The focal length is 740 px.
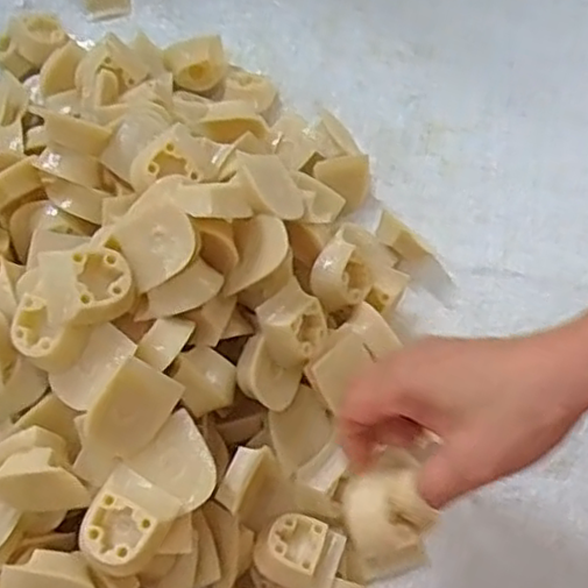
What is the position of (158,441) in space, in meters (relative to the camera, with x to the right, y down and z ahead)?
(-0.069, 0.075, 0.381)

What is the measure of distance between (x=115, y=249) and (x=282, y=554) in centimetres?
18.6

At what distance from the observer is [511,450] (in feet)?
0.998

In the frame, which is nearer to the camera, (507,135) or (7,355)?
(7,355)

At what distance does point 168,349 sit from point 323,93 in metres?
0.266

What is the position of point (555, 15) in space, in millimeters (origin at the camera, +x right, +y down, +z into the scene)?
(206, -219, 581)

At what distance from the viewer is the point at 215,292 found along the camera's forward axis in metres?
0.407

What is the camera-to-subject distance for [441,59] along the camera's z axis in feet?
1.898

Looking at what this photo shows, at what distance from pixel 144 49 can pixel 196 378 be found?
0.294 meters

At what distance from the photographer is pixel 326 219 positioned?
46.8 cm

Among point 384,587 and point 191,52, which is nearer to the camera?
point 384,587

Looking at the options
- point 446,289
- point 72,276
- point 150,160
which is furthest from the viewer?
point 446,289

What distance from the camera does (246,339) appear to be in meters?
0.424

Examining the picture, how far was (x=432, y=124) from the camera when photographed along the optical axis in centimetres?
55.3

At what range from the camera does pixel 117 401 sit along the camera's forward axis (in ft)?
1.199

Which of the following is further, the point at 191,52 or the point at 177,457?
the point at 191,52

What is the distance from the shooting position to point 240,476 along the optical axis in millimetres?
397

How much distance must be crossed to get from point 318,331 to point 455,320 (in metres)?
0.117

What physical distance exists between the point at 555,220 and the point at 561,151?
0.183 ft

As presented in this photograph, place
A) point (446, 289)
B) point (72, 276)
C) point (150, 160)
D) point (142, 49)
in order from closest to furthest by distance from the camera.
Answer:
point (72, 276) < point (150, 160) < point (446, 289) < point (142, 49)

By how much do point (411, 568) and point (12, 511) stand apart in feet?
0.739

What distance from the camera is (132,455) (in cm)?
37.5

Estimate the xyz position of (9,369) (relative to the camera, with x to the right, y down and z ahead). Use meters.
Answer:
(-0.151, 0.040, 0.398)
